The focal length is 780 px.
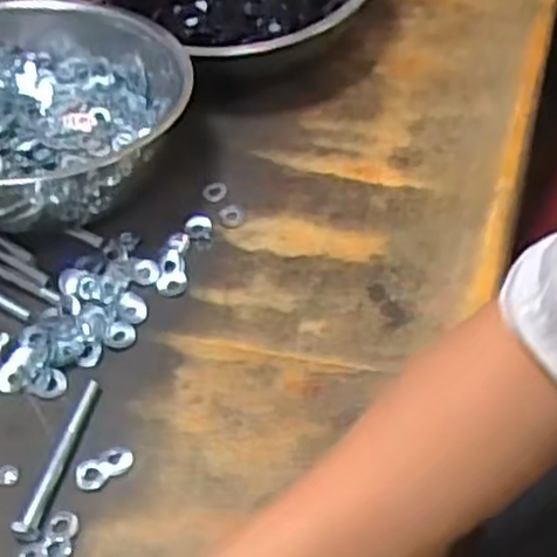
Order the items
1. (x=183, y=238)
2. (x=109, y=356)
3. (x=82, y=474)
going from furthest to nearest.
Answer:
(x=183, y=238) → (x=109, y=356) → (x=82, y=474)

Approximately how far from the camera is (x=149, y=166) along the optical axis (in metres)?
0.655

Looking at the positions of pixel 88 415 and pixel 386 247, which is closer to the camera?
pixel 88 415

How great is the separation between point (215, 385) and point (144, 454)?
0.068 metres

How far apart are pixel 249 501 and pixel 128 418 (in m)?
0.105

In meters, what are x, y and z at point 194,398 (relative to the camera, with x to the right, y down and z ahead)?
(-0.057, 0.083, 0.535)

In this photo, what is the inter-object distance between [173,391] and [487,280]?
0.790ft

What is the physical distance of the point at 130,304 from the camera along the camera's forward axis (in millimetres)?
589

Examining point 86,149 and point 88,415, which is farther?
point 86,149

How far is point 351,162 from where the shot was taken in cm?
67.6

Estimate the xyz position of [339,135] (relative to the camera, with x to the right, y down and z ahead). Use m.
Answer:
(0.054, -0.121, 0.700)

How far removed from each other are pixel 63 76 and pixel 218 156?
151mm

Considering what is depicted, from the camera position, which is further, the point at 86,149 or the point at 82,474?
the point at 86,149

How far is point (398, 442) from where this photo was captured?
0.321m

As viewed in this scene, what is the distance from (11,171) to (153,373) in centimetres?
20.6

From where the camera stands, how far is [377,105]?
71.9 cm

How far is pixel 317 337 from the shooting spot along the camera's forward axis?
0.557 meters

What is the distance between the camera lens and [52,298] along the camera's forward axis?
0.600m

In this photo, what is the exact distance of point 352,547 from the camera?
31.7cm

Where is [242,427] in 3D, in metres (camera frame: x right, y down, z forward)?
(-0.024, 0.099, 0.514)

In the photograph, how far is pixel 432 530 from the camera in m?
0.323

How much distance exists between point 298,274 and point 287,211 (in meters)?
0.074

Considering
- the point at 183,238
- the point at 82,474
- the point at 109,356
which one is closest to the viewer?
the point at 82,474
